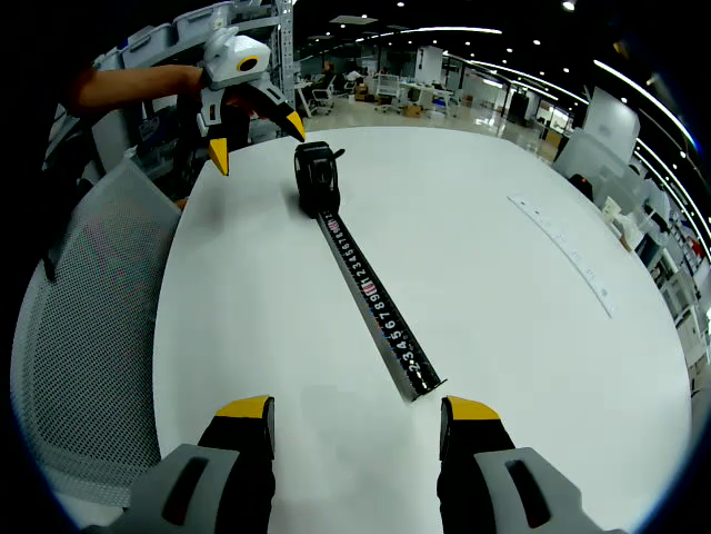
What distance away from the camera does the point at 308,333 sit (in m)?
0.188

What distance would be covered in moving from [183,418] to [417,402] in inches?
7.53

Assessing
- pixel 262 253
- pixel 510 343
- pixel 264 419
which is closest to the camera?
pixel 264 419

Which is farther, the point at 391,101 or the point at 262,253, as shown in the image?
the point at 391,101

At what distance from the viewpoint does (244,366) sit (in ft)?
0.544

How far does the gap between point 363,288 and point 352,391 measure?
0.293 ft

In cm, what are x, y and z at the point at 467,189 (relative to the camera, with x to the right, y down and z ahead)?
(18.9, -16.5, 36.0)

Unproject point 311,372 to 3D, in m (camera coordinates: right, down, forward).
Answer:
(-0.037, 0.067, 0.168)

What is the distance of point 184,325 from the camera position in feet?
0.598

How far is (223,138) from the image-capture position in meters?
0.201

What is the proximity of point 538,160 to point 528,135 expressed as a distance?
191.74 inches

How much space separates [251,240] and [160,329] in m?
0.149

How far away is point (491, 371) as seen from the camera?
0.170 meters

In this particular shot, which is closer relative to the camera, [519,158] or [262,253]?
[262,253]

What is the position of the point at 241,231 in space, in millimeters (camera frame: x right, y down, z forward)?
(-149, -65, 266)

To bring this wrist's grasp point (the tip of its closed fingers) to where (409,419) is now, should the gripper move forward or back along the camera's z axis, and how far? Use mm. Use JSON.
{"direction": "forward", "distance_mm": 23}

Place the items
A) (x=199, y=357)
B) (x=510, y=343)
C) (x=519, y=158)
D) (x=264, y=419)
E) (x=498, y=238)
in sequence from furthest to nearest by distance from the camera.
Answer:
(x=519, y=158) → (x=498, y=238) → (x=510, y=343) → (x=199, y=357) → (x=264, y=419)

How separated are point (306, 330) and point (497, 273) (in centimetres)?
21.6

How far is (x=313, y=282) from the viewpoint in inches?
8.72

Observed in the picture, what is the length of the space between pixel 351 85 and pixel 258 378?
549.5 cm

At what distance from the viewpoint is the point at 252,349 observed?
0.175 m

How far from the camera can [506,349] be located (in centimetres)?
18.2

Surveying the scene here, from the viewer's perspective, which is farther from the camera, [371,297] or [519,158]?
[519,158]

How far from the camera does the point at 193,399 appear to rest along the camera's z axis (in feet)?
0.463

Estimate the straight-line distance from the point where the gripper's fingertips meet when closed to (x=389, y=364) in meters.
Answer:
0.053

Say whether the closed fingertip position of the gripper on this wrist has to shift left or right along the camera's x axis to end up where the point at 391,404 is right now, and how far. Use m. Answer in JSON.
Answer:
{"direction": "right", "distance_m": 0.019}

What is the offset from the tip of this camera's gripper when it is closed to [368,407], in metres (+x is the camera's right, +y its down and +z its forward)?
(0.002, 0.028, 0.028)
